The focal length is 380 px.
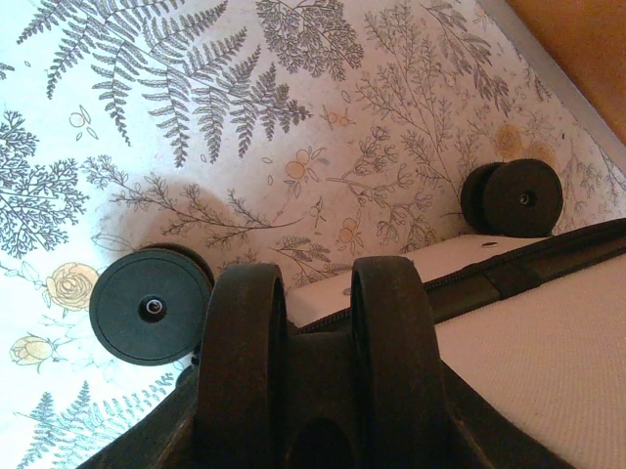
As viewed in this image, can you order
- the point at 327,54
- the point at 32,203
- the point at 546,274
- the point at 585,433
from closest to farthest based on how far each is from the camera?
1. the point at 585,433
2. the point at 546,274
3. the point at 32,203
4. the point at 327,54

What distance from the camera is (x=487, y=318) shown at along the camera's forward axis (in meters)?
0.15

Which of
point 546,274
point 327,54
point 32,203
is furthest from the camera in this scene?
point 327,54

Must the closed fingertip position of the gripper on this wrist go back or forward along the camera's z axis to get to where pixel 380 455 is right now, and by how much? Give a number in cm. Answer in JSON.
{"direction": "back", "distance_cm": 3.3}

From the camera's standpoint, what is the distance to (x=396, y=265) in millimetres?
83

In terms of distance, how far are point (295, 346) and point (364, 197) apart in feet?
0.63

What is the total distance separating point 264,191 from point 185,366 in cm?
12.0

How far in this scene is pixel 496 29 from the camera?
11.70 inches

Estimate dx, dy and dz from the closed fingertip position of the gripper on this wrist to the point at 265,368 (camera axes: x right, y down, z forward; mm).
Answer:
(-10, -9, -29)

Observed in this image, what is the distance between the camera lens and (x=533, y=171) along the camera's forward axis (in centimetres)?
26.5

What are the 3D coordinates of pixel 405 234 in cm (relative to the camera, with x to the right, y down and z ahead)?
(6.8, 0.1, 28.5)

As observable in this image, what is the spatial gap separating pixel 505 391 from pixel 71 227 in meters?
0.21

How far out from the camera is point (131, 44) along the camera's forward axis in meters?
0.21

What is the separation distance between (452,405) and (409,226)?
0.23 meters

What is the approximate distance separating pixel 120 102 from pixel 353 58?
14.8 centimetres

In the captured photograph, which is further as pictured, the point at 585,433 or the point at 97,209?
the point at 97,209

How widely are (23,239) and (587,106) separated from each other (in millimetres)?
447

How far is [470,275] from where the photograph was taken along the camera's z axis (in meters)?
0.17

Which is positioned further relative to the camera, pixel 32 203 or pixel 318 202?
pixel 318 202

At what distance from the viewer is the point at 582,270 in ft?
0.58

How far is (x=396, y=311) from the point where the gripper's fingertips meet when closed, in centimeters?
3.3

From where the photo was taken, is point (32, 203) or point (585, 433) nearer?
point (585, 433)

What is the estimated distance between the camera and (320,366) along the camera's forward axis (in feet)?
0.28

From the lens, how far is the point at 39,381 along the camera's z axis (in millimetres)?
207

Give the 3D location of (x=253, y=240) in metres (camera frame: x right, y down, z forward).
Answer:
(-0.038, 0.005, 0.243)

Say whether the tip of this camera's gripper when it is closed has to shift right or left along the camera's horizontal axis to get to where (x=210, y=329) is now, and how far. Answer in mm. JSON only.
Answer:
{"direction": "left", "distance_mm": 21}

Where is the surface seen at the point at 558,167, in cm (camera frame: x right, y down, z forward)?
(21.9, -5.9, 33.8)
